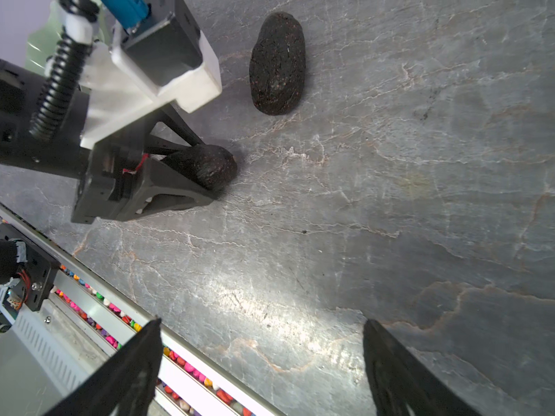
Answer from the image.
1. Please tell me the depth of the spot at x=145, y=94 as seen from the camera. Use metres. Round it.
0.12m
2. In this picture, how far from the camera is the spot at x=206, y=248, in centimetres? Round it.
24cm
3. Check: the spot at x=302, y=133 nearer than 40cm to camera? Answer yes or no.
yes
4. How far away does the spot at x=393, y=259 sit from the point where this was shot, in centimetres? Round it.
18cm
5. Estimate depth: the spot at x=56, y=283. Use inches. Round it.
13in
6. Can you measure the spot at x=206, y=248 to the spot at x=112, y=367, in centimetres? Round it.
17cm
